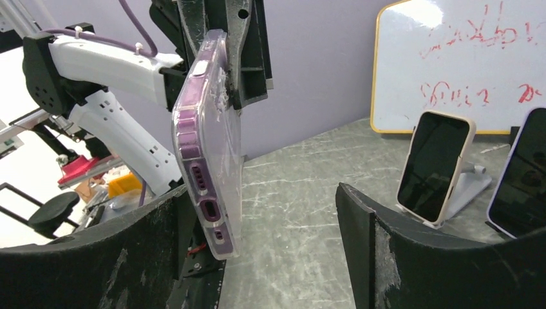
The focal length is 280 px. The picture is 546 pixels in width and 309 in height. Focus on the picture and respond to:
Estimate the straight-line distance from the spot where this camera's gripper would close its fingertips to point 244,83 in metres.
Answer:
0.100

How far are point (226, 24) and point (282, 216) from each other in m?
0.404

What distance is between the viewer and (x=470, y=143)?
34.2 cm

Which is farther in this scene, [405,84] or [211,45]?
[405,84]

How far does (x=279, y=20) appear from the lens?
0.650 metres

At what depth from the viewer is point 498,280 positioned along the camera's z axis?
4.3 centimetres

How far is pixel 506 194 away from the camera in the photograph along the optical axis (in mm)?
325

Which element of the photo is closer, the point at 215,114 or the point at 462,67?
the point at 215,114

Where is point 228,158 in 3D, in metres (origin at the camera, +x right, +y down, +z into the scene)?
(-0.022, 0.002, 0.127)

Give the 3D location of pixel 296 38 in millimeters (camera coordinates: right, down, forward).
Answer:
(44, -275, 670)

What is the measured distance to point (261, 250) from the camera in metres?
0.494

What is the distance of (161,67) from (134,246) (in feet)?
1.026

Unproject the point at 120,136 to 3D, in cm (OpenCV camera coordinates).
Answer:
(-25.9, -2.8, 45.8)

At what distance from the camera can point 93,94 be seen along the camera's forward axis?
439mm

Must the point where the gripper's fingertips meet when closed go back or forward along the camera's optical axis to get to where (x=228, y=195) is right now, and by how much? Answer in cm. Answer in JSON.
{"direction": "back", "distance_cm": 3.8}

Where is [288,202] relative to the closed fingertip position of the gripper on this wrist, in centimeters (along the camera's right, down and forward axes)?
(2.6, 8.3, 42.7)

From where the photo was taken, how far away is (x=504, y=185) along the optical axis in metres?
0.326

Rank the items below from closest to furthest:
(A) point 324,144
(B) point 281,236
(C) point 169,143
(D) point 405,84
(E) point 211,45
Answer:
1. (E) point 211,45
2. (B) point 281,236
3. (D) point 405,84
4. (A) point 324,144
5. (C) point 169,143

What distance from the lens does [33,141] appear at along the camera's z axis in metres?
2.362

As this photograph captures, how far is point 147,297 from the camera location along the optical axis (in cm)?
9.0

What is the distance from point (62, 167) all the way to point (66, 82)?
1.171 metres

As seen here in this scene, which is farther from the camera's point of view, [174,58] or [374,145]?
[374,145]

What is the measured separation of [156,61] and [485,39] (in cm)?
53.7

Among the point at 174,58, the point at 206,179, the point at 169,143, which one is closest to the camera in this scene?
the point at 206,179

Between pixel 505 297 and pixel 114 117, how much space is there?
0.519 metres

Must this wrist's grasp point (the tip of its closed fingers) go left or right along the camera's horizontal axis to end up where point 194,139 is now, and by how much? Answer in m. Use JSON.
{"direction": "left", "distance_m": 0.020}

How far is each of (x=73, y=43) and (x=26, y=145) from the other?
2.652m
